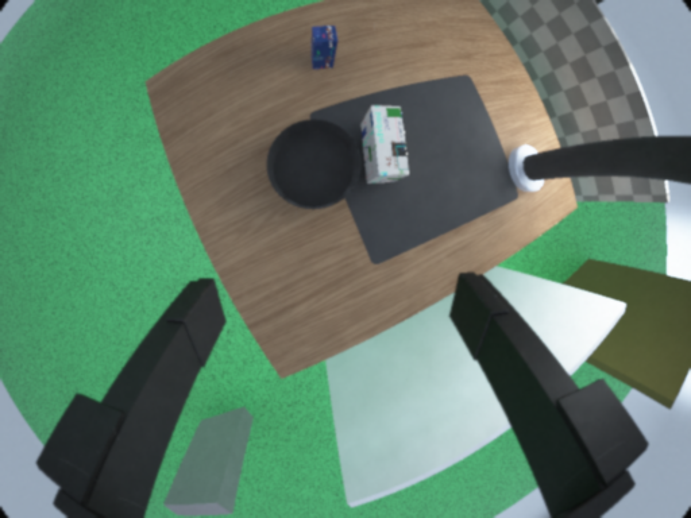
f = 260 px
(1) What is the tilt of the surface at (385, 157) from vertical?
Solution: 89°
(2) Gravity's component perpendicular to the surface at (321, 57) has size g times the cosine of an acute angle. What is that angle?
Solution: 90°
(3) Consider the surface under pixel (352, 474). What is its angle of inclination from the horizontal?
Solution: 90°
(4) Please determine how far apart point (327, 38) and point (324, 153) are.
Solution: 17.2 centimeters
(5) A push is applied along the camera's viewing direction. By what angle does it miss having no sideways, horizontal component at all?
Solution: 11°
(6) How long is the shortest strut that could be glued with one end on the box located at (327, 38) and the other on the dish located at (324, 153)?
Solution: 10.7 centimeters
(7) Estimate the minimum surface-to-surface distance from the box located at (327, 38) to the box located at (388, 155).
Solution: 11.1 centimeters
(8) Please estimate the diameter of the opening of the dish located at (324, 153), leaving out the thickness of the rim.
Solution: 12.4 centimeters
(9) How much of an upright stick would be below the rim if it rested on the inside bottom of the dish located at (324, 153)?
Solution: 3.3 centimeters
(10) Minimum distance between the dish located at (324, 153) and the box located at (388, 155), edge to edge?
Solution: 1.3 centimeters
